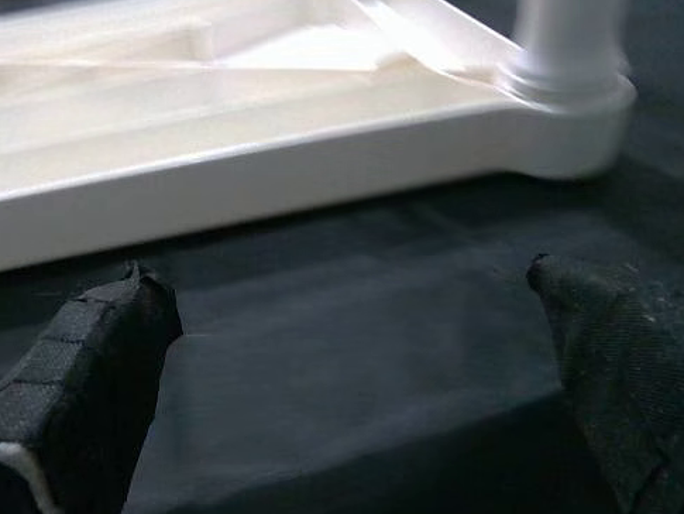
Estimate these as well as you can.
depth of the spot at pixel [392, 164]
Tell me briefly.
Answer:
Somewhere near 23.6 centimeters.
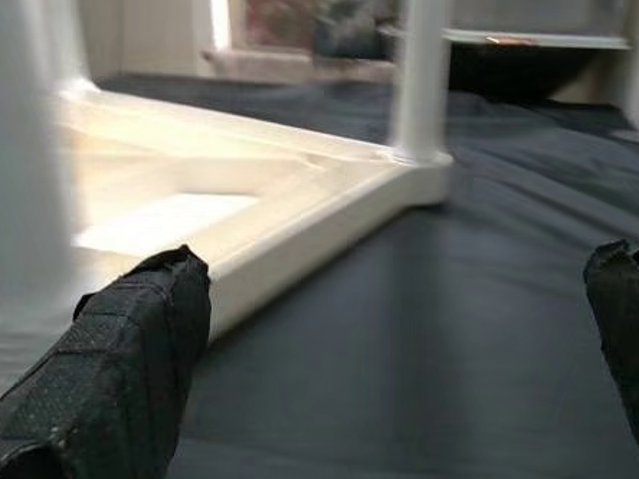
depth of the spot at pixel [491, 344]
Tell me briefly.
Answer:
Somewhere near 26.6 centimeters.
